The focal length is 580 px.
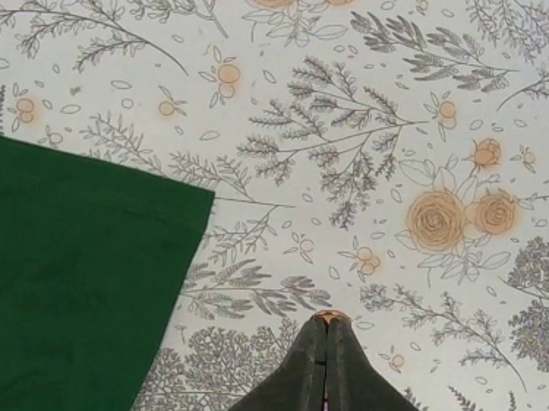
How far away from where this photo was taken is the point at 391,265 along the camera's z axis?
35.8 centimetres

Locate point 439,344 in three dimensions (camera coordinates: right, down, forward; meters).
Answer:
(0.107, 0.090, 0.358)

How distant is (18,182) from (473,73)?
11.15 inches

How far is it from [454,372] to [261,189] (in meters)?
0.17

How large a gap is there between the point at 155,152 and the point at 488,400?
263 mm

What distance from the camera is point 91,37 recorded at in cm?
35.3

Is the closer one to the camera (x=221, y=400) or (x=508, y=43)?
(x=221, y=400)

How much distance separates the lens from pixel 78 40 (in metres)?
0.35

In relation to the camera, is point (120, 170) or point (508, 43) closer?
point (120, 170)

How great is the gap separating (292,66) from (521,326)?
22.4 centimetres

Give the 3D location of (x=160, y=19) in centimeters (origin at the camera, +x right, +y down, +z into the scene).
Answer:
(-6.6, -10.8, 35.6)

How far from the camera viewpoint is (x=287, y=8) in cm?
36.2

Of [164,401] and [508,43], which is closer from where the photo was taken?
[164,401]

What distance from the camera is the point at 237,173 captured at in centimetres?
35.5

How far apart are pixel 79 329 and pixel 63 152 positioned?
0.336 ft

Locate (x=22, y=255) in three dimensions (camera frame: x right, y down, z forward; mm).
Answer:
(-142, 29, 339)

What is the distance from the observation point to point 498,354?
0.36 m

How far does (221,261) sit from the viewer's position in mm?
351

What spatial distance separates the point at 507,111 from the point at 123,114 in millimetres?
240

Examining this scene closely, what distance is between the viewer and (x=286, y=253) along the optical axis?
0.35 meters

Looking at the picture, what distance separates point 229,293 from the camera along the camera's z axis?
1.150ft
